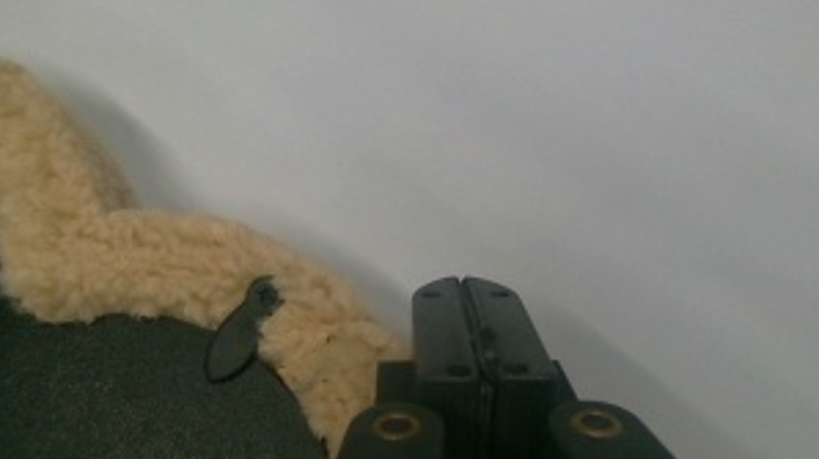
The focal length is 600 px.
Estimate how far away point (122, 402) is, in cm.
15.1
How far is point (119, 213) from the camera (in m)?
0.162
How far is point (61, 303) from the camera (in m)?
0.159
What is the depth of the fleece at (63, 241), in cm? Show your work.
Real span ≈ 4.7 cm
Opposite edges: (19, 310), (114, 165)
Span in the image = sqrt((114 - 19)^2 + (310 - 165)^2) = 173 px
Depth = focal length * real span / span in the image = 600 * 4.7 / 173 = 16.3 cm
